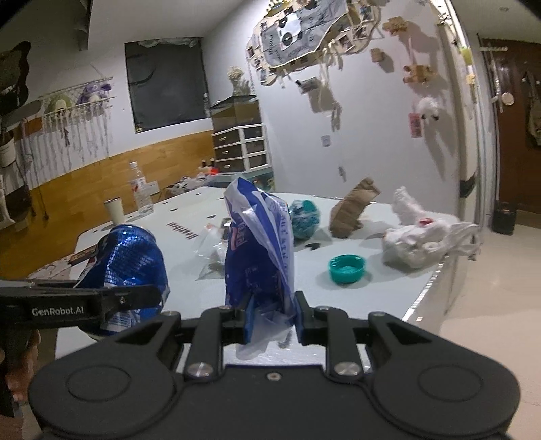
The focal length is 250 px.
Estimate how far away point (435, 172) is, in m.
0.862
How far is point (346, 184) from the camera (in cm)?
124.6
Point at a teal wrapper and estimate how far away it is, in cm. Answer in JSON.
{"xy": [304, 220], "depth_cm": 43.9}
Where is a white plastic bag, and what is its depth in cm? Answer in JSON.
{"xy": [426, 237], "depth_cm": 31.4}
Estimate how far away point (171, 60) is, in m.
1.568
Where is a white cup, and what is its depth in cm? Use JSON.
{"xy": [114, 210], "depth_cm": 89.2}
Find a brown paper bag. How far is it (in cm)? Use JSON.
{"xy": [351, 210], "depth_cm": 43.3}
